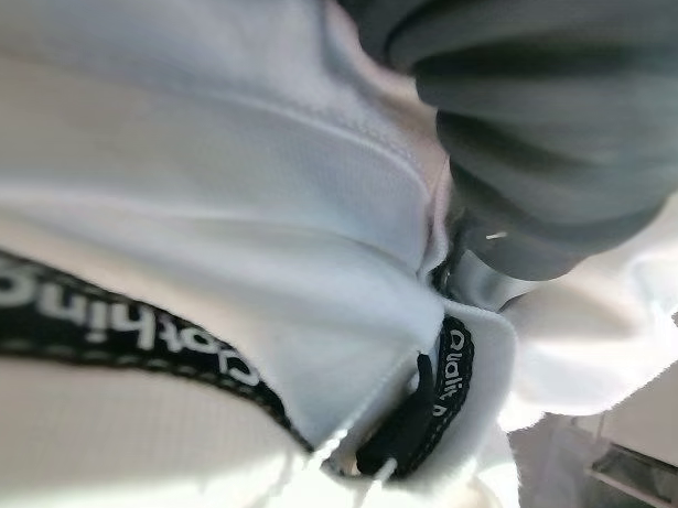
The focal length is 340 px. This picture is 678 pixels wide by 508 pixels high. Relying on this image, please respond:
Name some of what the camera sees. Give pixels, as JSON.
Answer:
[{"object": "cloth", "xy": [203, 205]}]

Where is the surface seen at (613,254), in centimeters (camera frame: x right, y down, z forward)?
(7.7, 0.0, 9.7)

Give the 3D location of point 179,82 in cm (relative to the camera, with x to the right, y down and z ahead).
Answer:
(-3.8, -4.1, 8.5)

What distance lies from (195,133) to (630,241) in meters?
0.120

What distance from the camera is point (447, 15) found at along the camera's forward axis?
0.212 ft

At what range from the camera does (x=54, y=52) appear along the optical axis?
0.245ft

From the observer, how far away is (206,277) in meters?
0.084

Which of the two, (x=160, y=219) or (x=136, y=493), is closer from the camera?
(x=136, y=493)

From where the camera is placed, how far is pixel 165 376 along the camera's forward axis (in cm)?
6.3

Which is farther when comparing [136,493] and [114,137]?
[114,137]

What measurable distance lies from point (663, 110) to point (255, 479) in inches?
4.13

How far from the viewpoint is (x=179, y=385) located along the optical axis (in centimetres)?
6.4

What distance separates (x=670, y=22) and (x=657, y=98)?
0.48 inches

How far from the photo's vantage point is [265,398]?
0.077 meters

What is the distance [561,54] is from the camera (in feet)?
0.196

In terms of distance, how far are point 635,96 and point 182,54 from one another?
0.092 m

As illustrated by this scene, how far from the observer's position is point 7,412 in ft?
0.159
